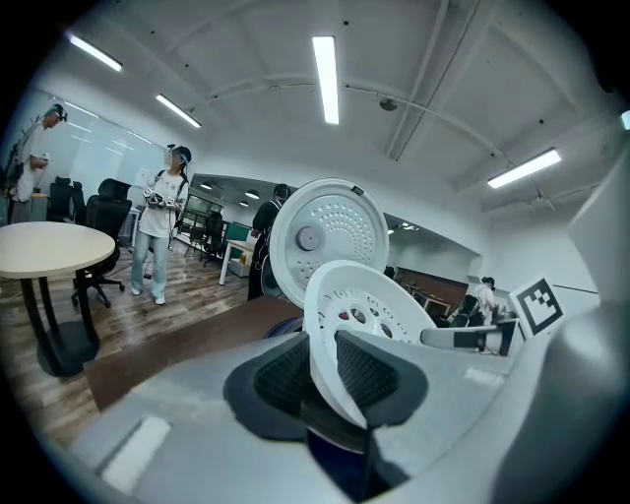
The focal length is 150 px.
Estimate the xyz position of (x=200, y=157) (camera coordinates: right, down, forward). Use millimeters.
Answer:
(-3657, -3003, 3246)

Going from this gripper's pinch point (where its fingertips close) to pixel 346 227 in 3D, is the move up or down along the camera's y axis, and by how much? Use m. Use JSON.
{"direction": "up", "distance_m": 0.111}

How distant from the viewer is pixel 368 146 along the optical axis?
2.656m

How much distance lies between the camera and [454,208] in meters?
2.470

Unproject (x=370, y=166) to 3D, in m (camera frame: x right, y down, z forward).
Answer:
(1.011, -1.862, 2.700)

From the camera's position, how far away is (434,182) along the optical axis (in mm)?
2517

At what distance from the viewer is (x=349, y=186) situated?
262 millimetres

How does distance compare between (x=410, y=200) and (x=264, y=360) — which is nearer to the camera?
(x=264, y=360)

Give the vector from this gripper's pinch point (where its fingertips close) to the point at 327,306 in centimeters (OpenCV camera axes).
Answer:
(-0.2, -0.2, 3.9)

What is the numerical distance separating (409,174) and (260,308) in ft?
11.456

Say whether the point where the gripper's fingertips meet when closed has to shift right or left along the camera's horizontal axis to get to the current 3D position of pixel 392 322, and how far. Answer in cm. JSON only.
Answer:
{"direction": "right", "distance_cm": 8.5}

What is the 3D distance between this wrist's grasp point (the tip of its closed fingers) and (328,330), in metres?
0.031

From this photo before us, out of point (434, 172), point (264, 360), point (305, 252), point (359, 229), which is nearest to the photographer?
point (264, 360)

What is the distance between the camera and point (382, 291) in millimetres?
189

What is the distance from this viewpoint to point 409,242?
217.67 inches

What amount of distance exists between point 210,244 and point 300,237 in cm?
315.1

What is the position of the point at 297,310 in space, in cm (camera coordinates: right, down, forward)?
(-12.0, 27.2, 72.3)

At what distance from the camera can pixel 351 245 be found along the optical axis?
296 mm

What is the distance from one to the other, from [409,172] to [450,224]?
139.7 cm

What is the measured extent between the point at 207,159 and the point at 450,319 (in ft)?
24.300

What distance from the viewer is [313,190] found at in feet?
0.771

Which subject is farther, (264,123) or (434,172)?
(264,123)

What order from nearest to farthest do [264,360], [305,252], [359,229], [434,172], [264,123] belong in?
[264,360] → [305,252] → [359,229] → [434,172] → [264,123]

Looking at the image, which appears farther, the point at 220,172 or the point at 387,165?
the point at 220,172

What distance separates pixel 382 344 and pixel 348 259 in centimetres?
22.4

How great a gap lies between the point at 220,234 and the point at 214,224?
237mm

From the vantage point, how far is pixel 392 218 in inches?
109.73
